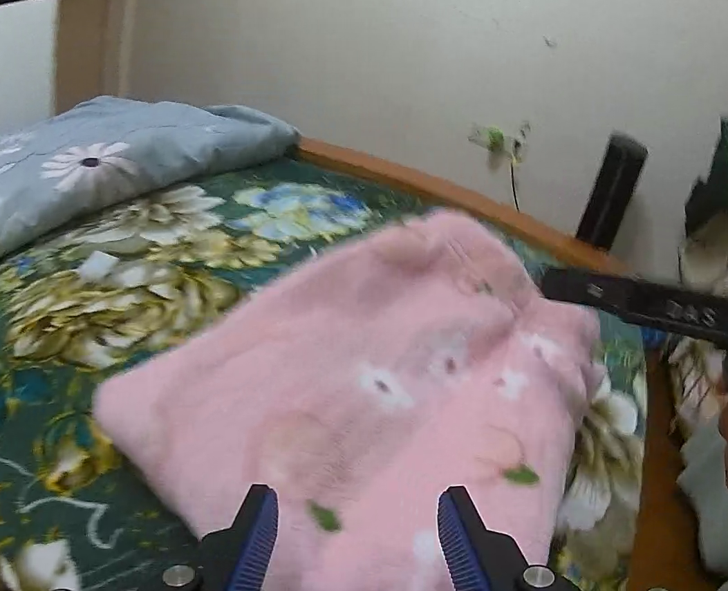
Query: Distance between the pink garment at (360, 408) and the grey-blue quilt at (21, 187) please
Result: 53.1 centimetres
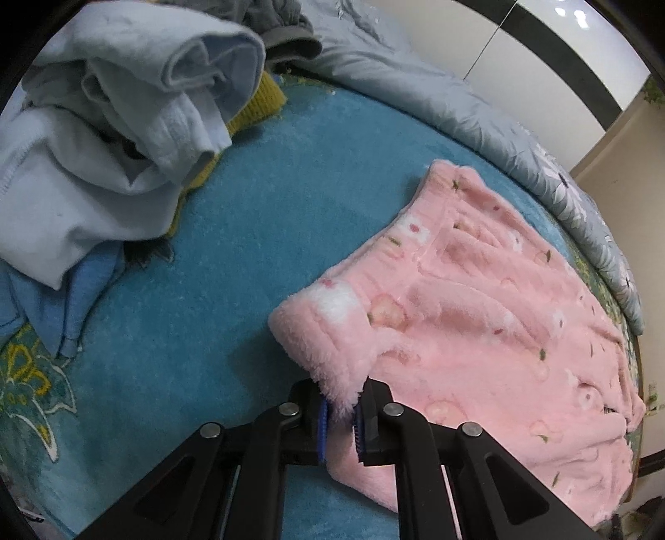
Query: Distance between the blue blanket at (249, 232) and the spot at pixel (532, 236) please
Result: 33.7 centimetres
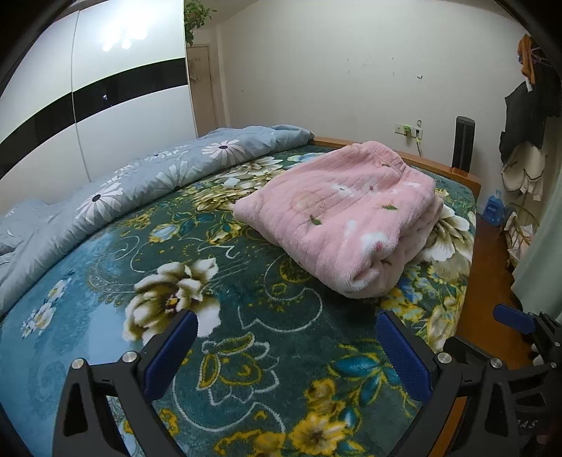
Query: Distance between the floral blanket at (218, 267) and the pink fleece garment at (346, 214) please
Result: 18.2 centimetres
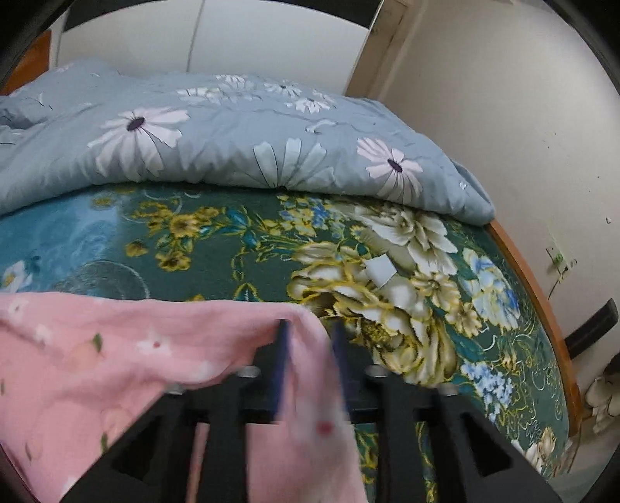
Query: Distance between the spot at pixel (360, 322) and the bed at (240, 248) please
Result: 15.7 centimetres
